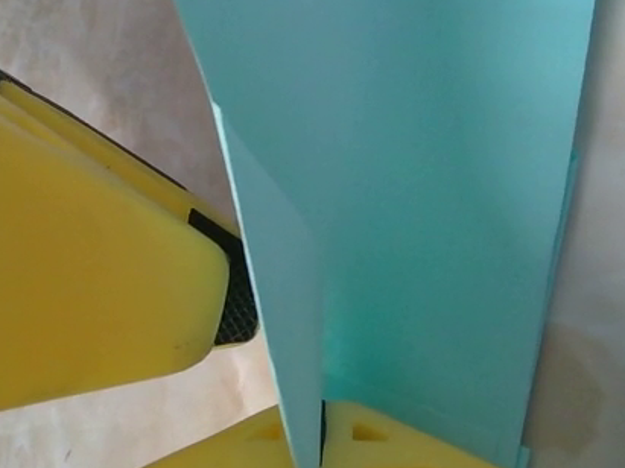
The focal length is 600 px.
Right or left: which way to slide the gripper toward the teal paper sheet located at <388, 26>?
=> right
In gripper-forward terms, how far away is the teal paper sheet located at <388, 26> from the tips in centimetres? A rough figure will do. Number only.
=> 5
